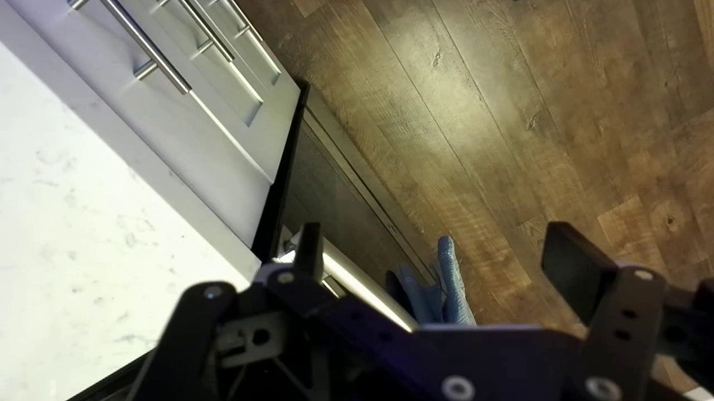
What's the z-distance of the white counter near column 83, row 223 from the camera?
About 1.0 feet.
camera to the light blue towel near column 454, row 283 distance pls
Looks like 2.3 feet.
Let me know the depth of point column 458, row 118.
Point column 458, row 118 sits about 4.2 feet away.
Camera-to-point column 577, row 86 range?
4.1 feet from the camera.
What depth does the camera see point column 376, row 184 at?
Its depth is about 4.4 feet.
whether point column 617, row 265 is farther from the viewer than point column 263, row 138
No.
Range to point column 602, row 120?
Looks like 4.2 feet.
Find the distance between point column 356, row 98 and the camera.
Maybe 4.0 feet.
